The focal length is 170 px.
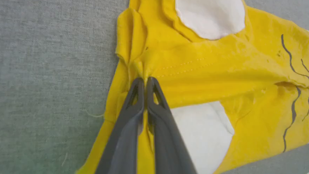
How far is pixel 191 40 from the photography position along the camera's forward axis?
13.2cm

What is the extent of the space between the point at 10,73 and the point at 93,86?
4.5 cm

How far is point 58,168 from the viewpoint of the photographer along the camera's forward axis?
96 mm

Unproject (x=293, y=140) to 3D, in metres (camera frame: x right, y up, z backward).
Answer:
(0.152, -0.058, -0.202)

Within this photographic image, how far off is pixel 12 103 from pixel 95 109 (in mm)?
45

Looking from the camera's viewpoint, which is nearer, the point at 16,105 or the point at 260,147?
the point at 16,105

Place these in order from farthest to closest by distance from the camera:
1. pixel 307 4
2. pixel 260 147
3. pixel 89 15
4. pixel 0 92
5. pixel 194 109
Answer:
pixel 307 4, pixel 260 147, pixel 194 109, pixel 89 15, pixel 0 92

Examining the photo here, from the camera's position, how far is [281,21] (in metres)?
0.204

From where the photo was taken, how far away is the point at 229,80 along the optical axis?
13.7 centimetres

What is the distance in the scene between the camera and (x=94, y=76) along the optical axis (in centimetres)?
10.7

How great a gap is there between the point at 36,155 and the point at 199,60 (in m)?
0.116

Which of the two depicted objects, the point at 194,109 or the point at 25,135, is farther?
the point at 194,109

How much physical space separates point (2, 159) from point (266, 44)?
24.3cm

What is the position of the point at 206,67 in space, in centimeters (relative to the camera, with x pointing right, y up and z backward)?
(3.7, 1.4, -12.4)

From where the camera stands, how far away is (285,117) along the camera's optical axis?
19.2 centimetres

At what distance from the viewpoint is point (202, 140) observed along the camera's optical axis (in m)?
0.128

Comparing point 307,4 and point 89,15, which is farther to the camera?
point 307,4

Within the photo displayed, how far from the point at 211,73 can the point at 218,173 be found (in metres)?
0.081

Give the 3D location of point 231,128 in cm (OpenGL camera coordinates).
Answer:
(6.0, -3.2, -14.4)

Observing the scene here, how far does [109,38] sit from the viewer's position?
11.3 centimetres

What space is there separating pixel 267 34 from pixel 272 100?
73 mm

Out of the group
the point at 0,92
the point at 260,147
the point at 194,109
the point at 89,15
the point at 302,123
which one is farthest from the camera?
the point at 302,123

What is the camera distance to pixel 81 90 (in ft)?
0.339
